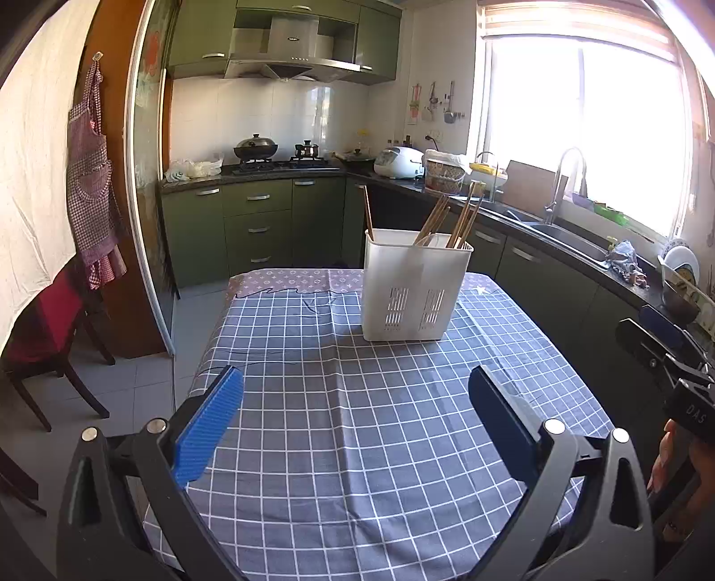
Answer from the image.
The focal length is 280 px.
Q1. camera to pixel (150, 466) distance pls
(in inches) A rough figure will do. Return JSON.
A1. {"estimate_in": 2}

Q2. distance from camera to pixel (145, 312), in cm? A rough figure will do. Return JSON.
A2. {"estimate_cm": 106}

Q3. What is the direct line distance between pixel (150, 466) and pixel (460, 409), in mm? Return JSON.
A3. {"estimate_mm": 337}

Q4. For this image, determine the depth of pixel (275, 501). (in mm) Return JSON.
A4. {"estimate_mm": 195}

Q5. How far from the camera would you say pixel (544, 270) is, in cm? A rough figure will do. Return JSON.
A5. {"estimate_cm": 79}

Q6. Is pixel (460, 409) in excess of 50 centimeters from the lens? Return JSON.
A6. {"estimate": false}

